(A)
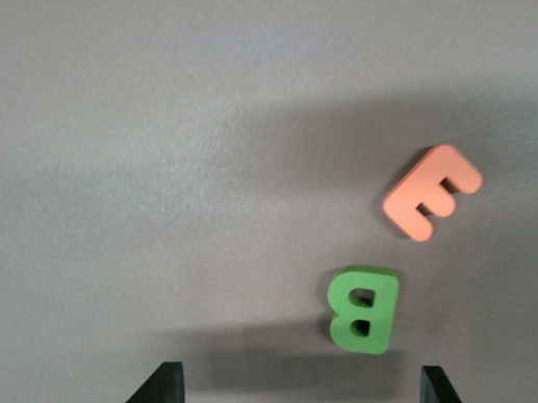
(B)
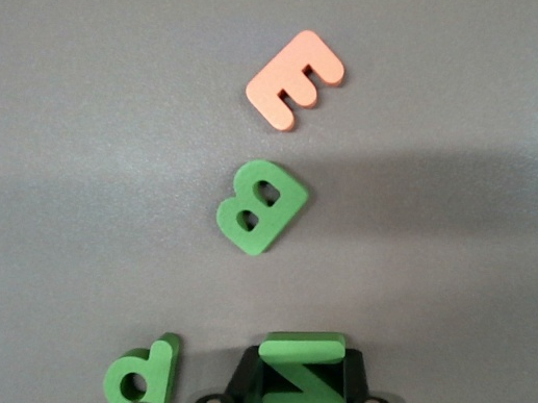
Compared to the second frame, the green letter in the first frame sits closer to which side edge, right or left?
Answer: right
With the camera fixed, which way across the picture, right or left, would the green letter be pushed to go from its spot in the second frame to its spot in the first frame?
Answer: right
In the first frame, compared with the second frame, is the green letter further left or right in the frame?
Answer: right
